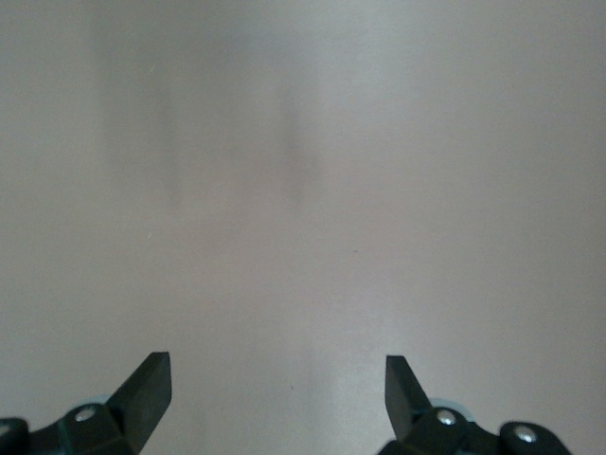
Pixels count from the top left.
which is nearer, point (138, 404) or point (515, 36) point (138, 404)
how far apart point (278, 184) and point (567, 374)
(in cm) 29.9 centimeters
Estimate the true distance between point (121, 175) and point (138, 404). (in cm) 22.3 centimeters
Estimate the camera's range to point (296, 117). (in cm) 29.4 centimeters
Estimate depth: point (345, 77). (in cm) 29.1 centimeters
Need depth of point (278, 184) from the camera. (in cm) 29.8 centimeters
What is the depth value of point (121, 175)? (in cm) 29.6 centimeters
